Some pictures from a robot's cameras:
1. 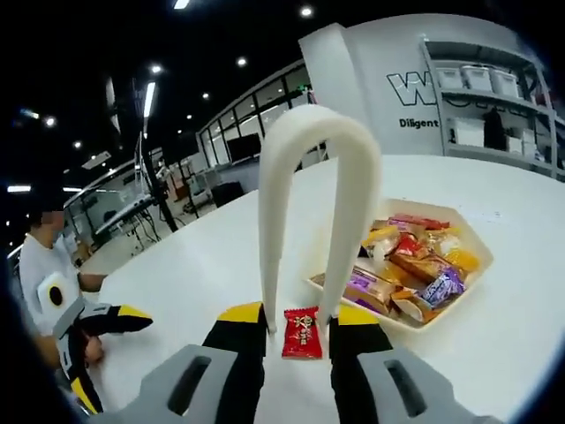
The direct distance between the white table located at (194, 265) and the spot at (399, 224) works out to 319 mm.
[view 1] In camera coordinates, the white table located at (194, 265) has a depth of 286 mm.
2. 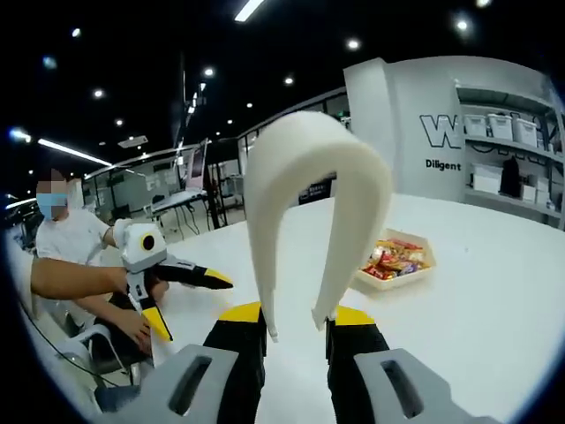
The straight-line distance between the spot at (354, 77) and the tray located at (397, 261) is 2985 mm.
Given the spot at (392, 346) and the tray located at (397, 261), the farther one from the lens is the tray located at (397, 261).
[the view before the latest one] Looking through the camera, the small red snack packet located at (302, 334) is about 129 mm away.
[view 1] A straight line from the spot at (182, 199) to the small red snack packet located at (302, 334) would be 5058 mm long.
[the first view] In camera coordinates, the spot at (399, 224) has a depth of 200 mm.
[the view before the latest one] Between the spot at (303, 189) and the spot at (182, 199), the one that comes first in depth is the spot at (303, 189).
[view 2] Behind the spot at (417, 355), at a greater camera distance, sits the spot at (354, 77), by 1968 mm.
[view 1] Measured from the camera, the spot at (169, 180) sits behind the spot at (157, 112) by 1154 mm.
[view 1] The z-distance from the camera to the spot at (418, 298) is 115 mm.
